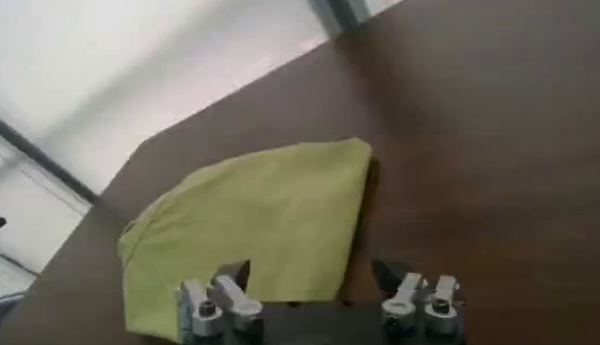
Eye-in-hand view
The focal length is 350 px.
[request] If I'm looking through this camera, how far away is the spot at pixel (251, 332) in cm?
[reply] About 12 cm
[request] What depth does the camera see the spot at pixel (426, 111) at in cm?
[reply] About 33 cm
[request] What's the camera's distance to the spot at pixel (268, 311) in cm?
[reply] About 13 cm
[request] Need depth of the spot at pixel (301, 339) from the camera. Measure in cm.
[reply] About 11 cm
[request] What's the 3D distance the spot at pixel (390, 321) to the spot at pixel (415, 342) in cm?
[reply] About 1 cm
[request] At what distance from the camera does the spot at pixel (415, 342) appear in cm?
[reply] About 11 cm
